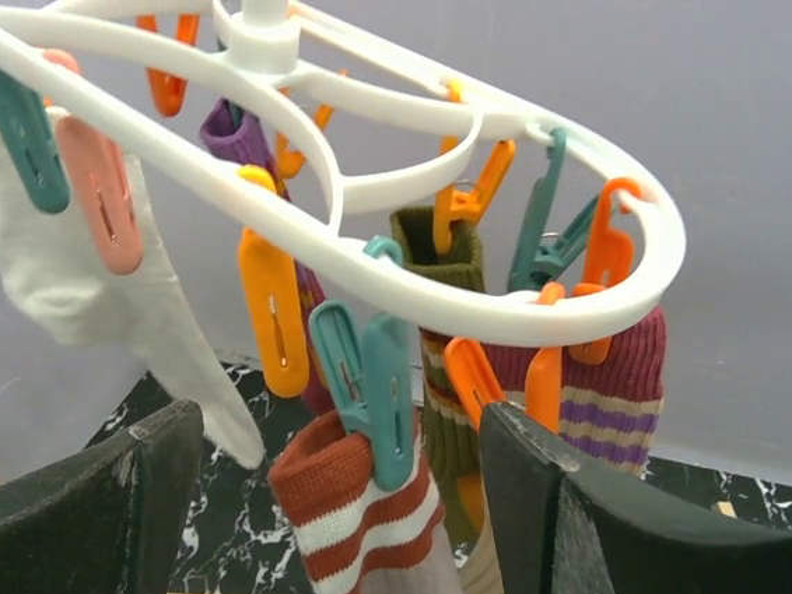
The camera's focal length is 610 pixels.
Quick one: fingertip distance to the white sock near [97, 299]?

About 22.8 cm.

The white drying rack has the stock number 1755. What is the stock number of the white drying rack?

1755

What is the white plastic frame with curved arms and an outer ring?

A hanging clothes-drying rack

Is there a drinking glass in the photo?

No, there is no drinking glass in view.

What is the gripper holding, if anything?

The gripper does not appear to be holding anything; its fingers are open.

